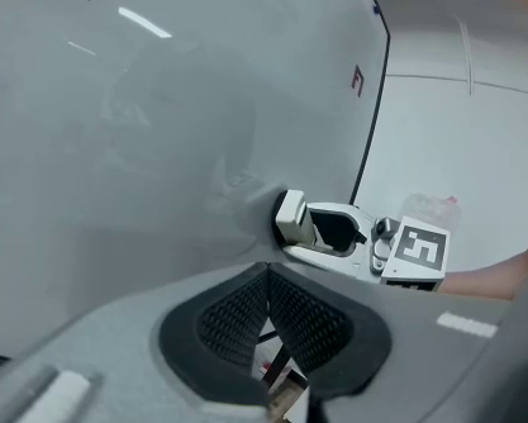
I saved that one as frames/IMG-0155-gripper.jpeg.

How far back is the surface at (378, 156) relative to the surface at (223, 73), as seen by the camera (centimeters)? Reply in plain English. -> Along the optical axis, the surface at (378, 156) is offset behind the surface at (223, 73) by 87.0 centimeters.
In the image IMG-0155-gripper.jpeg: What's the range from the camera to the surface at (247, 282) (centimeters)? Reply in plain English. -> The surface at (247, 282) is at a depth of 8.9 centimeters.
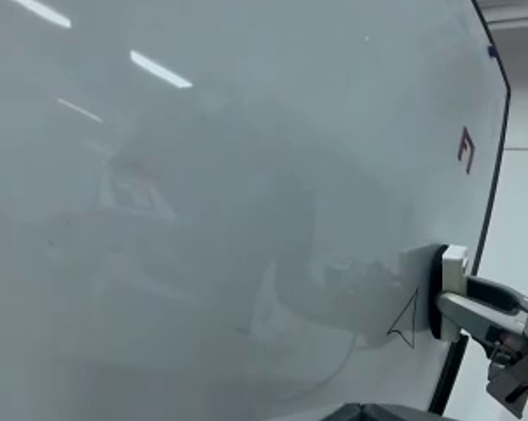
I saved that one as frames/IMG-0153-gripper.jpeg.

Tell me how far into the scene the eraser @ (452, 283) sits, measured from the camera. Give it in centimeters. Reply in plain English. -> The range from the camera to the eraser @ (452, 283) is 22.8 centimeters.
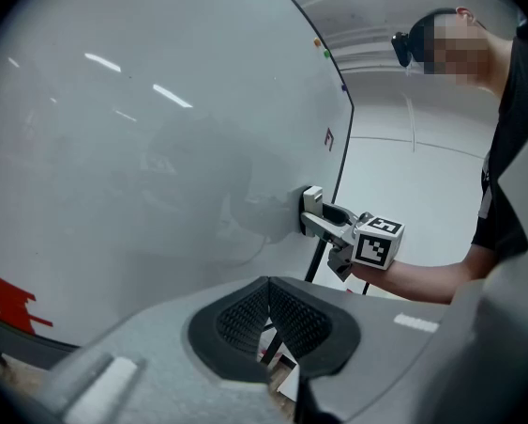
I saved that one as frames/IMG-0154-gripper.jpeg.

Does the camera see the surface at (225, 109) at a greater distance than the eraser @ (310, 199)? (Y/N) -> N.
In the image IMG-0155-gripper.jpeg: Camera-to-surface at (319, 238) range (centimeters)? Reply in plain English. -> The camera's distance to the surface at (319, 238) comes out to 29.7 centimeters.
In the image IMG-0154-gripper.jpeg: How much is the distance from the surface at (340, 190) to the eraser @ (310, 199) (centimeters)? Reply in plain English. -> The 3D distance between the surface at (340, 190) and the eraser @ (310, 199) comes to 101.0 centimeters.
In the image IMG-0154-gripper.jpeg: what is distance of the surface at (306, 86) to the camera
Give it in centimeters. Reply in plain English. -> The depth of the surface at (306, 86) is 25.9 centimeters.
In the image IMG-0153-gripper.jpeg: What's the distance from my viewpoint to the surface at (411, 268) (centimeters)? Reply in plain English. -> The z-distance from the camera to the surface at (411, 268) is 24.2 centimeters.
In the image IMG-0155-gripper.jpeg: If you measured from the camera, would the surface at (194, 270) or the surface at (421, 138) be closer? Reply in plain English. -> Of the two, the surface at (194, 270) and the surface at (421, 138), the one nearest the camera is the surface at (194, 270).
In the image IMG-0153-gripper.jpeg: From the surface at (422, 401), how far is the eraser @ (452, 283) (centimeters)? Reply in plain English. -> In the real scene, the surface at (422, 401) and the eraser @ (452, 283) are separated by 19.5 centimeters, point to point.
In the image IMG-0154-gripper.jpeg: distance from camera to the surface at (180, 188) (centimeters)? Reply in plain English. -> The photo places the surface at (180, 188) at a depth of 15.2 centimeters.
